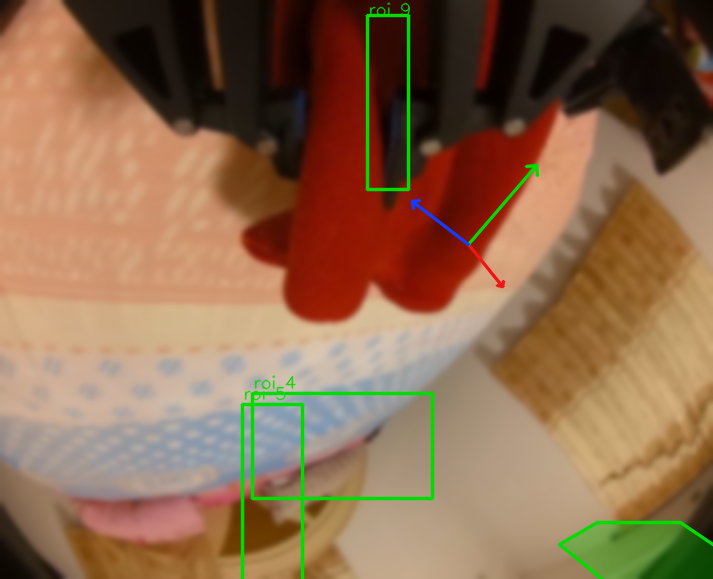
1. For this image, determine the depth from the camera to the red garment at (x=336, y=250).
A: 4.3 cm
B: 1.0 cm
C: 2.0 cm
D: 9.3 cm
D
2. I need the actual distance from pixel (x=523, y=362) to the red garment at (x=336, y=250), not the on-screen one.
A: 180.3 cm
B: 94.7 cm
A
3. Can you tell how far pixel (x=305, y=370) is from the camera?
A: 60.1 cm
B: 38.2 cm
B
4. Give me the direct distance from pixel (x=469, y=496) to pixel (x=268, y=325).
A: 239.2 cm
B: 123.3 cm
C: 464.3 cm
A
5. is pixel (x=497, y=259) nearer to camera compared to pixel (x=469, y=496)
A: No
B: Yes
B
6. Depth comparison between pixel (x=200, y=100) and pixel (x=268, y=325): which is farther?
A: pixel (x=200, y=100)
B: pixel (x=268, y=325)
B
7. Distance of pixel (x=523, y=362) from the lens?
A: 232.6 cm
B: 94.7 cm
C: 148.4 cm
C
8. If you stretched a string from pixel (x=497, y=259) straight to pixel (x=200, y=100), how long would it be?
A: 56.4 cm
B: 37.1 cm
A
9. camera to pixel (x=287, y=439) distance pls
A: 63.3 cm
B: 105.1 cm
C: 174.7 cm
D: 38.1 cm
A
